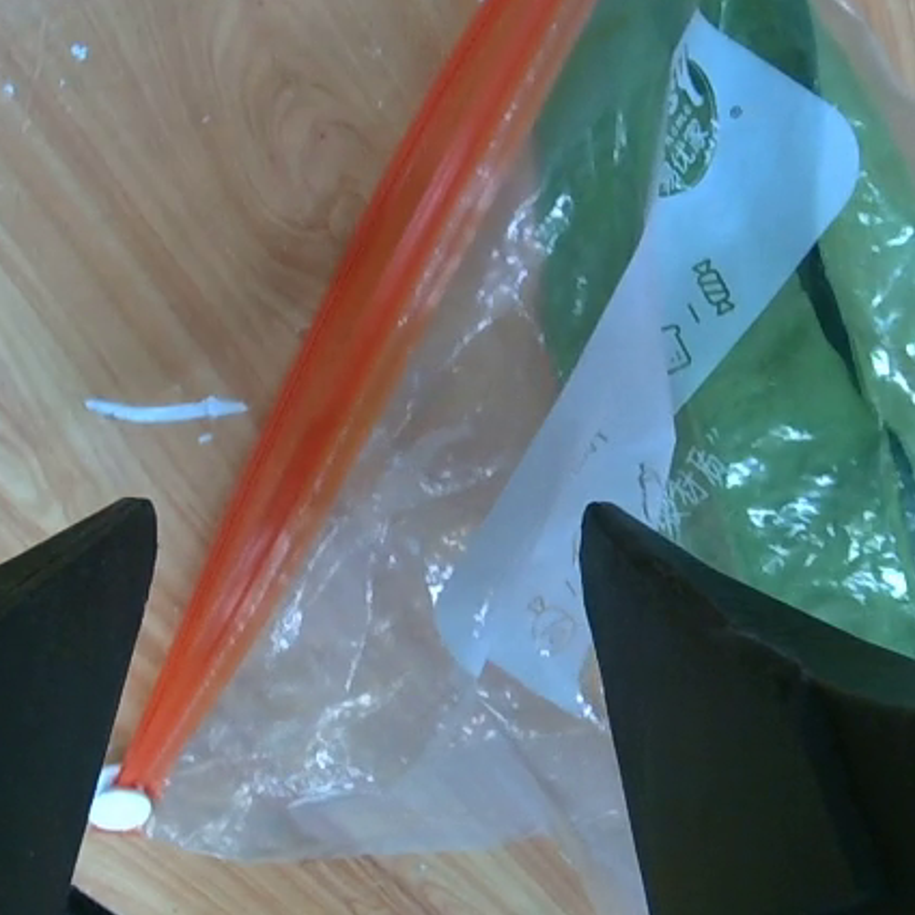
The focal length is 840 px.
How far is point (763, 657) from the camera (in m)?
0.080
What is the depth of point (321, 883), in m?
0.264
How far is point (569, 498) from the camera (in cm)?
16.0
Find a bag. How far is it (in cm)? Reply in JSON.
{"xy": [662, 274], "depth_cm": 16.0}
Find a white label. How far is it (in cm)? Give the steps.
Location: (763, 162)
Edge pixels: (521, 679), (784, 76)
Span in pixels = √((784 - 521)² + (679 - 76)²) = 658 px
Physical span ≈ 12.9 cm
Distance from the camera = focal length × physical span / span in pixels = 840 × 12.9 / 658 = 16.5 cm
